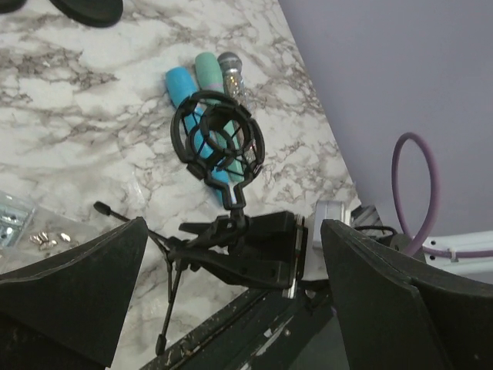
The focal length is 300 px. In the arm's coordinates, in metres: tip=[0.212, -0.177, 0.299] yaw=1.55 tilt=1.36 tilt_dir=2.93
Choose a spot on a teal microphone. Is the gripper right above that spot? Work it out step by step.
Teal microphone: at (209, 75)
Spot straight below the gripper: (83, 278)
Gap right in the picture ≈ 0.122 m
Gap up in the picture ≈ 0.346 m
Picture right, in the arm's axes = (cos(yaw), sin(yaw)) = (cos(1.55), sin(1.55)) = (0.021, 1.000)
Picture up, in the arm's axes = (-sin(yaw), cos(yaw)) = (-1.000, 0.021)
Move = gap right * picture right + gap up * picture up = 0.122 * (0.021, 1.000) + 0.346 * (-1.000, 0.021) = (-0.343, 0.129) m
Goal = tip + move = (0.212, -0.177) + (-0.343, 0.129) = (-0.131, -0.048) m
Distance to move = sqrt((-0.343)^2 + 0.129^2) = 0.366 m
Lined up (within 0.02 m)? 0.366 >= 0.02, so no
